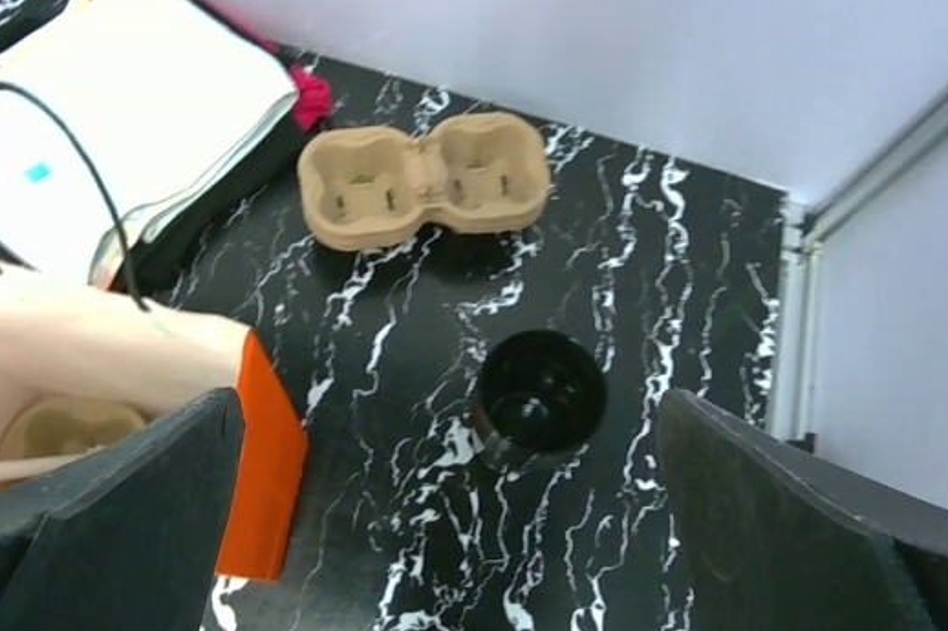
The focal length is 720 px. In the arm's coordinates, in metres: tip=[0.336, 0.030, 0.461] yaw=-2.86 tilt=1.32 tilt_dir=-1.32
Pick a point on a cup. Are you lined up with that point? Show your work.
Cup: pixel (540, 394)
Spot straight below the gripper: (391, 583)
Gap right in the image ~ 0.110 m
Gap up in the image ~ 0.134 m
Image right, in the arm's axes = (cos(yaw), sin(yaw)) = (cos(-2.86), sin(-2.86)) = (-0.961, -0.278)
Image up, in the arm's axes = (-sin(yaw), cos(yaw)) = (0.278, -0.961)
Move = gap right * image right + gap up * image up = 0.110 * (-0.961, -0.278) + 0.134 * (0.278, -0.961) = (-0.068, -0.159) m
Goal = tip + move = (0.336, 0.030) + (-0.068, -0.159) = (0.268, -0.129) m
Distance to move = sqrt((-0.068)**2 + (-0.159)**2) = 0.173 m
Lined up (within 0.02 m)? 0.173 >= 0.02, so no
